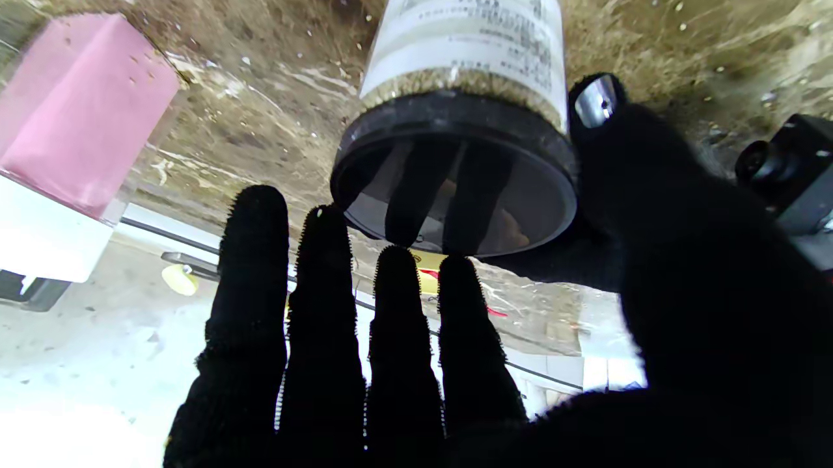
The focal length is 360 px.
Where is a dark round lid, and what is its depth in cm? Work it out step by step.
Position in the image: (455, 166)
Edge pixels: (338, 153), (575, 195)
Size in the image = √((575 - 338)² + (195 - 153)²) = 241 px
Real size ≈ 6.2 cm
Distance from the camera = focal length · real size / size in the image = 360 · 6.2 / 241 = 9.3 cm
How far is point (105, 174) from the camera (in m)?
0.183
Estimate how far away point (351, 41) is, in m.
0.179
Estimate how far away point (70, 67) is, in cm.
16.8
